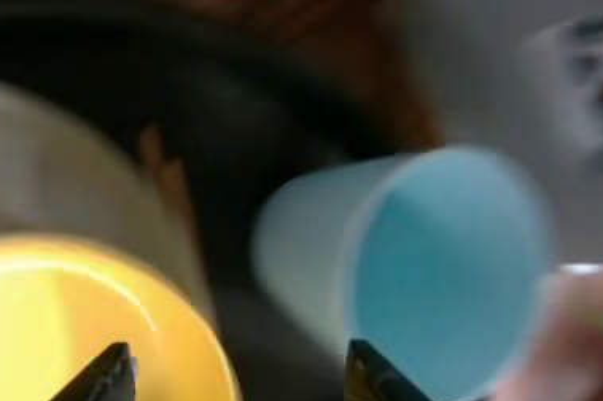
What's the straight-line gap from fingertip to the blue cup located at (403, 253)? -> 11.2 centimeters away.
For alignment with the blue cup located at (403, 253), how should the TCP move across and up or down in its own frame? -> It's 5.9 centimeters right and 3.3 centimeters down in the gripper's frame.
